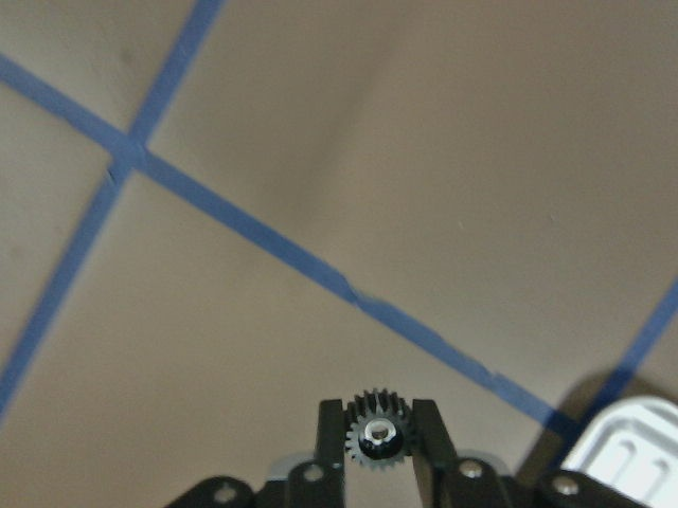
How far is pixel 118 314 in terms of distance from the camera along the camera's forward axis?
8.65 inches

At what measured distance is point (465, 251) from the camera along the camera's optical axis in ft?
0.711

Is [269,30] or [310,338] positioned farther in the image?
[310,338]

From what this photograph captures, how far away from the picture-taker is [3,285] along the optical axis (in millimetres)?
217

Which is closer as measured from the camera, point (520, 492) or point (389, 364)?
point (520, 492)

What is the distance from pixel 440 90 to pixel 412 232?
6.0 cm

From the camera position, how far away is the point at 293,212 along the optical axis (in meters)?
0.213

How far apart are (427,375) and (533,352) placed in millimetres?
49

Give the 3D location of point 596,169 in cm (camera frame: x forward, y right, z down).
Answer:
(21.1, 11.0, -3.6)

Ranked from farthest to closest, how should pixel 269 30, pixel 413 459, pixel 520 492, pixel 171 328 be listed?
pixel 171 328
pixel 269 30
pixel 413 459
pixel 520 492

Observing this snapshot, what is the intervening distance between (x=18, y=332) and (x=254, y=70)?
0.516 feet

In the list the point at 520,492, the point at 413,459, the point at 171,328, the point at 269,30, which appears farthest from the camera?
the point at 171,328

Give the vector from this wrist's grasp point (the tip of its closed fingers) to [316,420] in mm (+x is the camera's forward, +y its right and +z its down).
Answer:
(69, -23, 20)

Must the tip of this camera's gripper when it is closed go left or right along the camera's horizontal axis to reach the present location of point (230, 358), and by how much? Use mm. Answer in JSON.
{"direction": "left", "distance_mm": 62}

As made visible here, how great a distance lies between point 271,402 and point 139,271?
8.4cm

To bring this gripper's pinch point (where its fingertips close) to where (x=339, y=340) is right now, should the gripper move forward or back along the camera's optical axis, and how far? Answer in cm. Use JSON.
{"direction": "forward", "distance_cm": 6.3}

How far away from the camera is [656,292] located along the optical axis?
0.724ft

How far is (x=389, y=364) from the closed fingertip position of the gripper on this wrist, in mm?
66

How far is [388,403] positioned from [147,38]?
0.561 ft

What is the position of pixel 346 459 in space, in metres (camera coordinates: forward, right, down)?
(0.125, 0.001, 0.052)

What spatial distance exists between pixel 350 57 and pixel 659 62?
12.9cm

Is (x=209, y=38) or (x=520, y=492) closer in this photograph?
(x=520, y=492)

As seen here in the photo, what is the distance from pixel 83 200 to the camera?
211mm

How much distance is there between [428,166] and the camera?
210 mm

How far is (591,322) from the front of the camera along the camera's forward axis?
223 millimetres

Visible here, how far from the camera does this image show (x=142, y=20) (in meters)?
0.200

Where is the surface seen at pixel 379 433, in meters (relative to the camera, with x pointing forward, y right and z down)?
(0.139, 0.011, 0.051)
